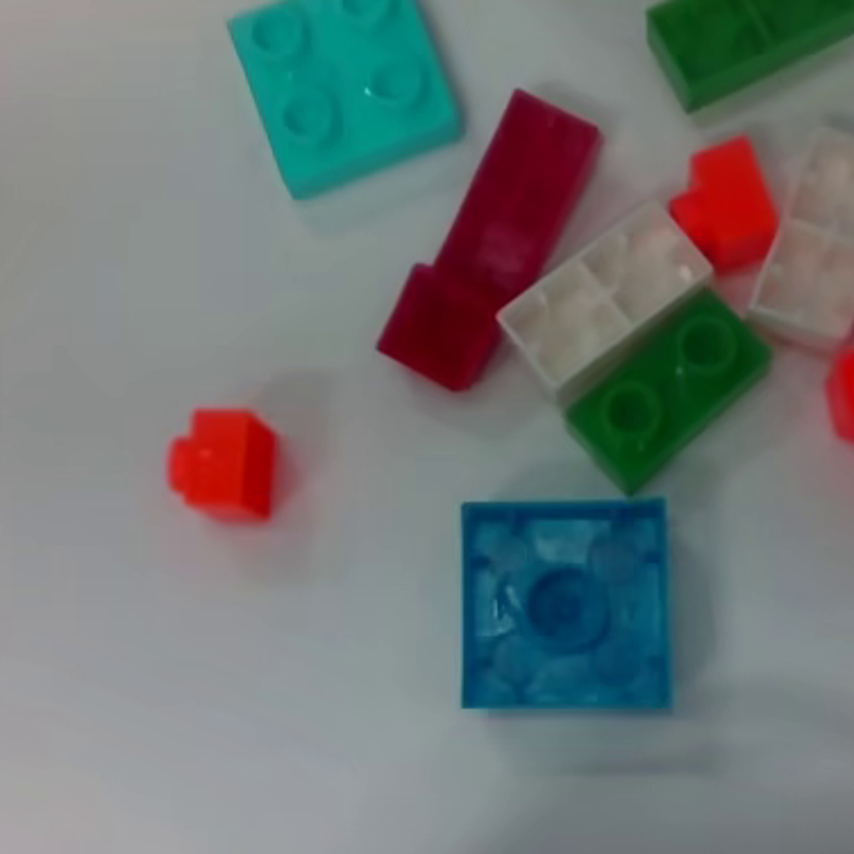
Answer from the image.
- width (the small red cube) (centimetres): 1.9
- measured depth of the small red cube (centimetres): 21.4
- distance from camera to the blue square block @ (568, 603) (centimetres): 20.9
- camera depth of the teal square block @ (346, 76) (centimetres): 23.1
